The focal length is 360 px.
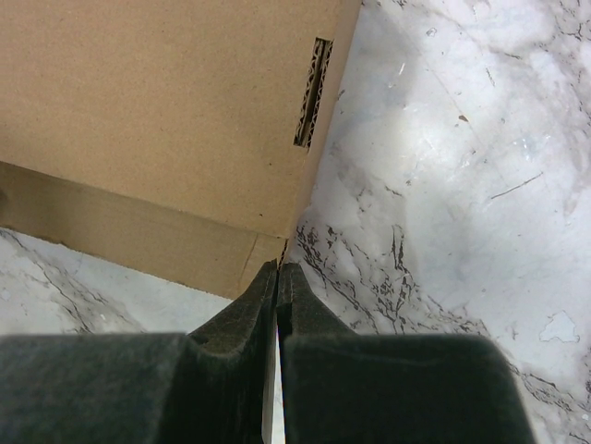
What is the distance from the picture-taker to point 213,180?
0.12 metres

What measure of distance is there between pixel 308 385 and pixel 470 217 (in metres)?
0.14

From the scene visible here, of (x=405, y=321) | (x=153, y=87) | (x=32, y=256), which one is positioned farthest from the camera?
(x=32, y=256)

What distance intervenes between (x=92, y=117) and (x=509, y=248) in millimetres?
170

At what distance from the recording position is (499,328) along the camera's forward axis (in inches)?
6.51

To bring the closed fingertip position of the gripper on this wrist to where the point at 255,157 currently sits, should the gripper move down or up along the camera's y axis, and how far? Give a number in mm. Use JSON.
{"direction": "up", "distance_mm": 39}

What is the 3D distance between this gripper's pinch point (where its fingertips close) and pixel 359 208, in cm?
4.5

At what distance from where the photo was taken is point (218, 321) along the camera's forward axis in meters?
0.09

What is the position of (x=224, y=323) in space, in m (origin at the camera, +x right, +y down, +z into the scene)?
(-0.017, 0.023, 0.084)

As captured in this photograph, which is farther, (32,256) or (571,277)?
(32,256)

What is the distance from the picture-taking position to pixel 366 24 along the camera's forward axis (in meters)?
0.14

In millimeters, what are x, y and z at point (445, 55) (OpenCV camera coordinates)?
(58, -66, 141)

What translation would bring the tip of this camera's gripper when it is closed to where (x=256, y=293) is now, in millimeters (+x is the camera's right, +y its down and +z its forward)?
(-5, 2, -43)

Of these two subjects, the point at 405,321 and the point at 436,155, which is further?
the point at 405,321

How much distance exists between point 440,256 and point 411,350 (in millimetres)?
139

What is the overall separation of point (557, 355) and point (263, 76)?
0.17m

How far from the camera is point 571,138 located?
0.462ft

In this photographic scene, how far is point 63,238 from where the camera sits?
173mm

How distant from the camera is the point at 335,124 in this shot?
15.5cm

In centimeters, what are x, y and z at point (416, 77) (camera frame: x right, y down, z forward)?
(4.8, -5.9, 14.5)

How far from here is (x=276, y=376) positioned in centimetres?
4.7

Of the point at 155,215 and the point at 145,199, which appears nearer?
the point at 145,199

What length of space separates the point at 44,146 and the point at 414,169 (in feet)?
0.46

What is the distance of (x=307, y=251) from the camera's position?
17.2cm

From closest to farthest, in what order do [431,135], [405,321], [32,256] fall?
[431,135] < [405,321] < [32,256]

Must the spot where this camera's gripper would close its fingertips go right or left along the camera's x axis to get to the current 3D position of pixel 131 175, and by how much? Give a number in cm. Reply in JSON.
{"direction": "left", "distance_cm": 4.9}
